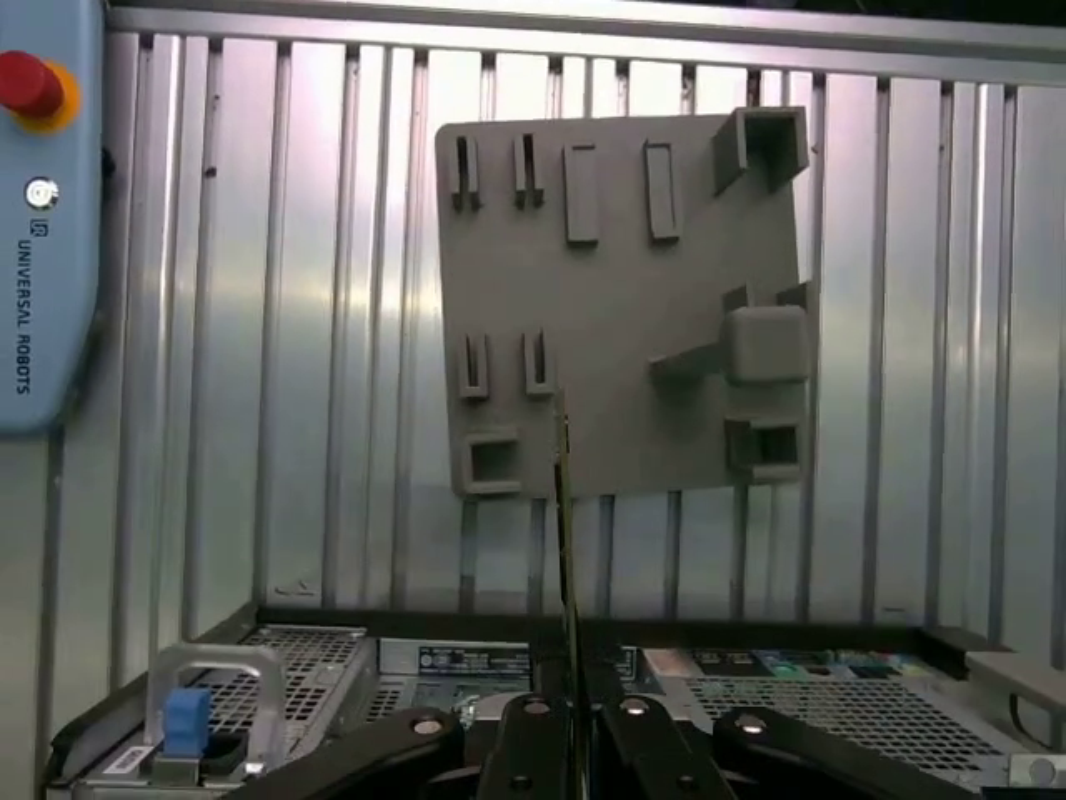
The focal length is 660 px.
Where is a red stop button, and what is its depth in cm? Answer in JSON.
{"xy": [30, 90], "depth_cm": 31.9}
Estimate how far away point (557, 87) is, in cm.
39.4
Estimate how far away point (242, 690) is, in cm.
28.4
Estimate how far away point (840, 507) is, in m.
0.389
